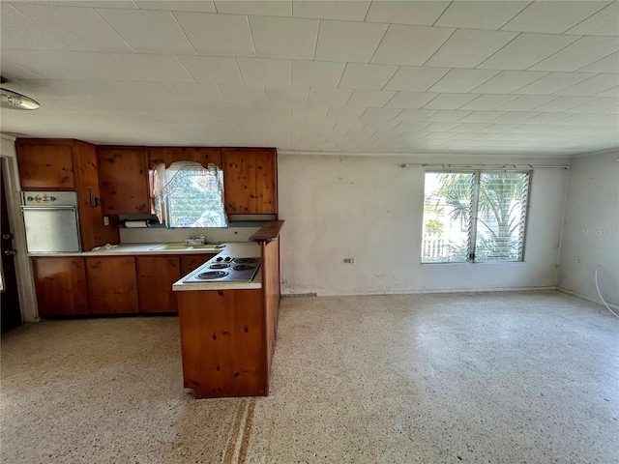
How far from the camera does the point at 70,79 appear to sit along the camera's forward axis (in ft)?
4.94

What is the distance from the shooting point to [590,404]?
185 centimetres

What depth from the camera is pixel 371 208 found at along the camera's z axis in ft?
12.9

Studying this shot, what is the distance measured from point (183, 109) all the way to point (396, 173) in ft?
10.2

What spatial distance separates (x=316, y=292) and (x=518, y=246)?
144 inches

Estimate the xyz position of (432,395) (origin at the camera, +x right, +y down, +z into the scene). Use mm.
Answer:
(982, 1306, 1934)

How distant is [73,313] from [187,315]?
2518 millimetres

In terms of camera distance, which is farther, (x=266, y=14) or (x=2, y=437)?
(x=2, y=437)

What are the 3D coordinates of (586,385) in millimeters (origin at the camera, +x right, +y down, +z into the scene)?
(2336, 1292, 2047)

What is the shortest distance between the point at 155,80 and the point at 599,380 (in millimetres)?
4171

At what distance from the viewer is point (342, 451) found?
148 cm

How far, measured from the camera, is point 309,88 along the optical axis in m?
1.62

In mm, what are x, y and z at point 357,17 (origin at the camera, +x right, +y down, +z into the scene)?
(201, -898, 1018)

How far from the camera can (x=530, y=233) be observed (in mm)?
4215

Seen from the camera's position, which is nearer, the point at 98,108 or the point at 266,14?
the point at 266,14

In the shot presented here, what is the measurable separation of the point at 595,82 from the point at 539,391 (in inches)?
90.6

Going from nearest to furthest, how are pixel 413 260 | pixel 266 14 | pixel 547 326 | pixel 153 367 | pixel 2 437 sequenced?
pixel 266 14, pixel 2 437, pixel 153 367, pixel 547 326, pixel 413 260

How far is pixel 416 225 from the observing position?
13.2ft

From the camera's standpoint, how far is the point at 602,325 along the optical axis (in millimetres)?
3045

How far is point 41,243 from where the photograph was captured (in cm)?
298

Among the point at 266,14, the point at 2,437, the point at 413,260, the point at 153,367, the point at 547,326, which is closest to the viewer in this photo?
the point at 266,14

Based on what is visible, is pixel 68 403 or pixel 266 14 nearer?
pixel 266 14

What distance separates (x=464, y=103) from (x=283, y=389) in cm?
270
